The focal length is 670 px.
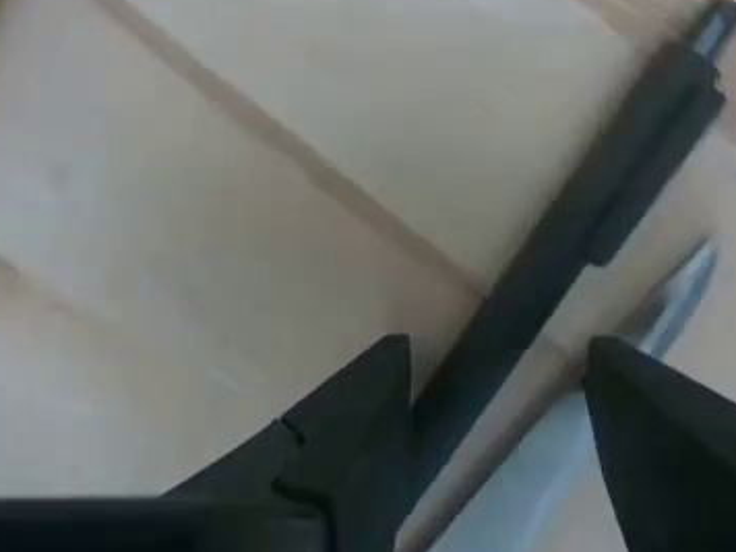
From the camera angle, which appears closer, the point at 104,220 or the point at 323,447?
the point at 323,447

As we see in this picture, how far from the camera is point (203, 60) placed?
10.4cm

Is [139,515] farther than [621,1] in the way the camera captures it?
No

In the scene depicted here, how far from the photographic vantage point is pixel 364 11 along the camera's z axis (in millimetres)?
101

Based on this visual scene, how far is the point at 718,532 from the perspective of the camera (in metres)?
0.065

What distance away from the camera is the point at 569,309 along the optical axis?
0.370 ft

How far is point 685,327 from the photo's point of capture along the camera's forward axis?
0.371 ft

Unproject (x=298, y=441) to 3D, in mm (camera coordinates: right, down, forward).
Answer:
(-7, 17, 71)

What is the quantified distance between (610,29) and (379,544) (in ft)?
0.268

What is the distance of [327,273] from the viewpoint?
11.2 centimetres

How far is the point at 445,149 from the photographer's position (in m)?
0.106

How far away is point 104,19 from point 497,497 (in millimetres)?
102

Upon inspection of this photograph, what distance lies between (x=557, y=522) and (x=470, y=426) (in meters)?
0.027

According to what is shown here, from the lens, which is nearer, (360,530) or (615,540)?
(360,530)

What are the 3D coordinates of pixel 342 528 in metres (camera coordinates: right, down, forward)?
(-0.002, 0.023, 0.063)

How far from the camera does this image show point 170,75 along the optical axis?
0.105m

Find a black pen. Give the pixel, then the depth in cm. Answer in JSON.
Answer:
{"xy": [604, 209], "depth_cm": 10.4}

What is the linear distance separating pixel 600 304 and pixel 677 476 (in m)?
0.043
